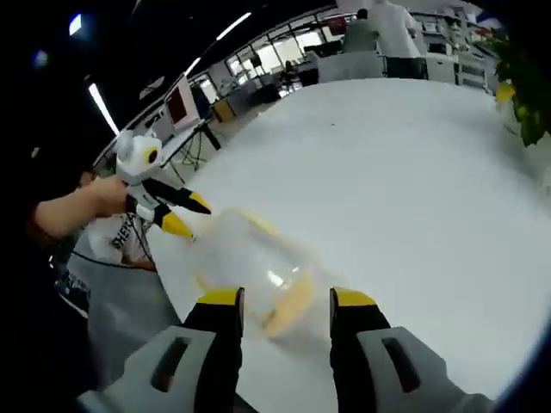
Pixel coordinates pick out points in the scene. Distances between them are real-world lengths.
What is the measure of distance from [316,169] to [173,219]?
0.287 meters

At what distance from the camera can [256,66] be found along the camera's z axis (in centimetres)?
372.8

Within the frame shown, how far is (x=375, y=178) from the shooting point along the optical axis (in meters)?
0.287

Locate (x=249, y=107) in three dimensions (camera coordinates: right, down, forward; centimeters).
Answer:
(-91.7, -288.7, 452.2)

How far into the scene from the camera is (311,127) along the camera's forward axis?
0.522 m

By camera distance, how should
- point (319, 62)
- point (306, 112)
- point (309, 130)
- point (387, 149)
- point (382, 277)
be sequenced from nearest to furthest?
point (382, 277)
point (387, 149)
point (309, 130)
point (306, 112)
point (319, 62)

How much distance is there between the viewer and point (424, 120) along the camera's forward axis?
32.9 cm

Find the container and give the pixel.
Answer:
(254,267)

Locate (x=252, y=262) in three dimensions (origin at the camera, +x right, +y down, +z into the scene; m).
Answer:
(-0.047, 0.086, 0.283)

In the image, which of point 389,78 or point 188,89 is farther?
point 389,78

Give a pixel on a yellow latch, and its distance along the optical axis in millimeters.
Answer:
(291, 308), 209 millimeters

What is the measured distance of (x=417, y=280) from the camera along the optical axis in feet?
0.521

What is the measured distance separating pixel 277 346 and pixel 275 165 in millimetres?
388

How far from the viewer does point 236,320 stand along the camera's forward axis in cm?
7.0

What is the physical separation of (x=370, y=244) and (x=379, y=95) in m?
0.636

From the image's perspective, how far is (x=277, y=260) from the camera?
267 mm

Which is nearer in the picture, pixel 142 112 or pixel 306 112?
pixel 306 112

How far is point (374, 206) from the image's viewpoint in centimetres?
25.3

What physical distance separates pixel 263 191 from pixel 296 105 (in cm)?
60.1
